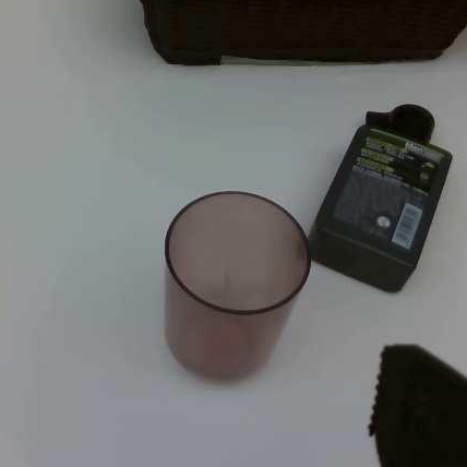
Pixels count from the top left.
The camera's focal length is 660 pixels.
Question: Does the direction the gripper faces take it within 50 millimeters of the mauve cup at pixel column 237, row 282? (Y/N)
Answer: N

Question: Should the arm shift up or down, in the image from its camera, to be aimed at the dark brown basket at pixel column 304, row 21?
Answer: up

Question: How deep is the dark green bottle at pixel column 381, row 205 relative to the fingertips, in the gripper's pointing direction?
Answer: around 262 millimeters

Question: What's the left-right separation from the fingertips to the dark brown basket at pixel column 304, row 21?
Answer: 102 millimeters right

